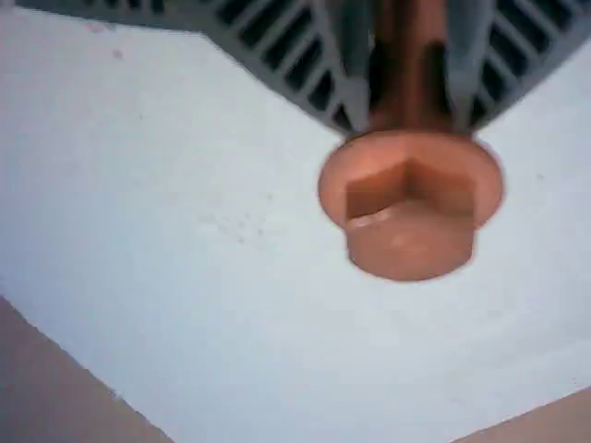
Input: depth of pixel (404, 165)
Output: 7.7 cm.
